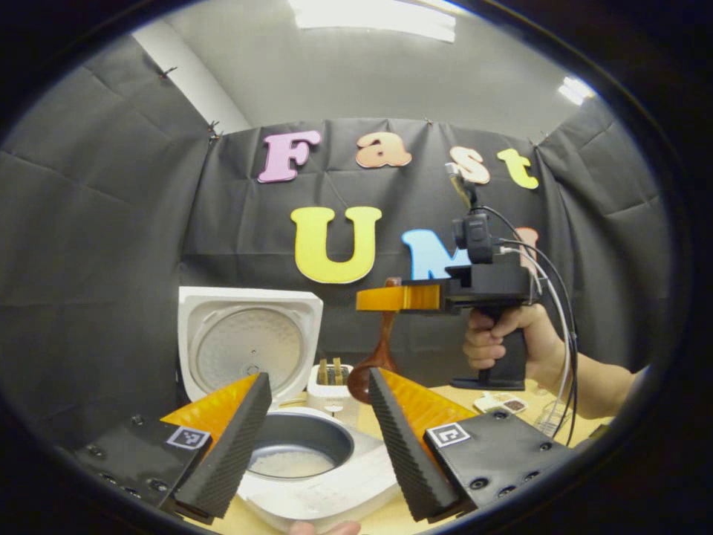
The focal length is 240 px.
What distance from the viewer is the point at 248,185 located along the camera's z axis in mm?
931

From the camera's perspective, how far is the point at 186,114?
2.256 ft

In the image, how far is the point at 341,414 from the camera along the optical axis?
48.6 cm

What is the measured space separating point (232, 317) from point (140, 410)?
2.806 feet

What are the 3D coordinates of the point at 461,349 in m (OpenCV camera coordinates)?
(0.434, 0.361, 0.835)

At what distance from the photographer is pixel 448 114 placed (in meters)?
1.696

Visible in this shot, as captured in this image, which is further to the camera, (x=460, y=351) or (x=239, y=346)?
(x=460, y=351)

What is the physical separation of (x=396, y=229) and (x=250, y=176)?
707mm

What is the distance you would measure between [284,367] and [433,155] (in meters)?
1.130

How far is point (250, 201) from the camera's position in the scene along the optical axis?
0.914 meters

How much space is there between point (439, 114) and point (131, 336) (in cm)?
289.5

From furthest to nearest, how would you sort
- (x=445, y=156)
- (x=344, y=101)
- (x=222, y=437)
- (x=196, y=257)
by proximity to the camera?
(x=344, y=101) > (x=445, y=156) > (x=196, y=257) > (x=222, y=437)

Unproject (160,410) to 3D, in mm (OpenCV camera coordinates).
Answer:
(-787, 700, 559)

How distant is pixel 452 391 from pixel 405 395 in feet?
2.858

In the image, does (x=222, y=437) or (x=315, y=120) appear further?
(x=315, y=120)

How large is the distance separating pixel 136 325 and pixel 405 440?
95.5cm

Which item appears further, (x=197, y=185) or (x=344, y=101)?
(x=344, y=101)

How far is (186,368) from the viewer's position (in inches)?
9.49

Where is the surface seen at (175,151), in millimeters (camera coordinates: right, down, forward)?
(-764, -609, 701)

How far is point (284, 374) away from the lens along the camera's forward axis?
0.395 m

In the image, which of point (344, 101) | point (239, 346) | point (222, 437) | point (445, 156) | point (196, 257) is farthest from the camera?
point (344, 101)

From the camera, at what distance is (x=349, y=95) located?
170.2 centimetres

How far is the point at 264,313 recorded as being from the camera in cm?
34.2
